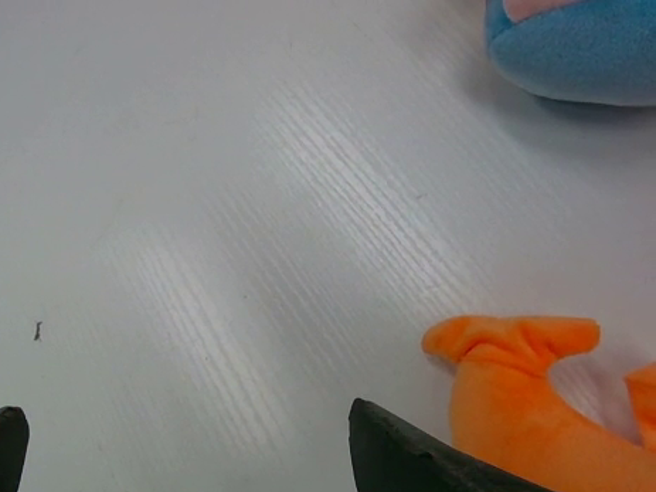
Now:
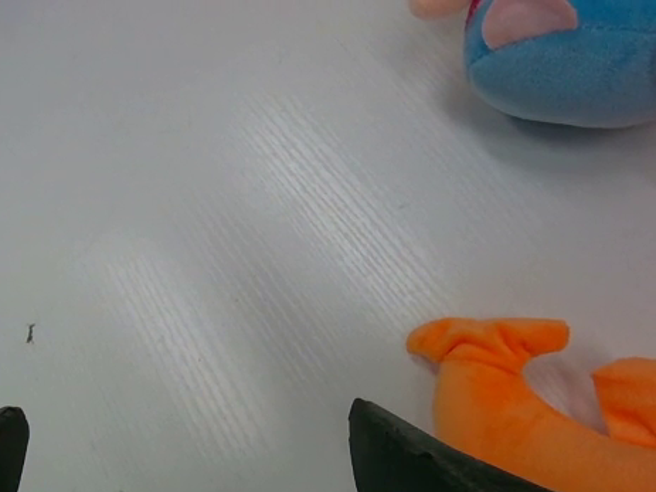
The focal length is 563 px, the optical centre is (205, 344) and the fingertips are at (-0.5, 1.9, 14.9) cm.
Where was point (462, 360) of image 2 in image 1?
[481, 361]
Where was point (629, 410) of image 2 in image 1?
out of view
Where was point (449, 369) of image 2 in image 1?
[467, 370]
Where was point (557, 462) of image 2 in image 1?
[584, 476]
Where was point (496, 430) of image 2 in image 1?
[517, 437]
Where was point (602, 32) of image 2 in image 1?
out of view
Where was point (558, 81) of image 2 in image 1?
[589, 55]
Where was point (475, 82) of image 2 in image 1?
[496, 60]
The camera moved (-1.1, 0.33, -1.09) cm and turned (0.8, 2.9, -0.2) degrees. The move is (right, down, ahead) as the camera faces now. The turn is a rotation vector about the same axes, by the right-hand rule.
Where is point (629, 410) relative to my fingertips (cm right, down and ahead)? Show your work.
In image 1: out of view, so can't triangulate
Depth by eye ≈ 19.1 cm
Right of the camera ≈ 14.6 cm
Down from the camera ≈ 2.3 cm
Offset = (right, down, depth) - fingertips = (14.6, 2.3, 19.1) - (-0.5, 1.9, 14.9) = (15.1, 0.4, 4.2) cm
Between the fingers? no
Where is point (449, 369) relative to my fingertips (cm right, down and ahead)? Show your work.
In image 1: (467, 370)
Lens distortion: small
Without the rotation = (467, 370) rotated by (-0.8, -2.9, 0.2) degrees = (433, 378)
Shift in x = 433 - 449 = -16 px
Pixels from centre = 433 - 205 = 228 px
Depth = (focal length * move right - pixels from centre * move ahead) / shift = (563 * (-1.1) - 228 * (-1.09)) / (-16) = (-619.3 - (-248.52)) / (-16) = -370.78 / (-16) = 23.2 cm
Right of the camera = (x - centre x) * depth / focal length = (449 - 205) * 23.2 / 563 = 10.1 cm
Down from the camera = (y - centre y) * depth / focal length = (369 - 344) * 23.2 / 563 = 1.0 cm
Offset = (right, down, depth) - fingertips = (10.1, 1.0, 23.2) - (-0.5, 1.9, 14.9) = (10.6, -0.9, 8.3) cm
Between the fingers? no
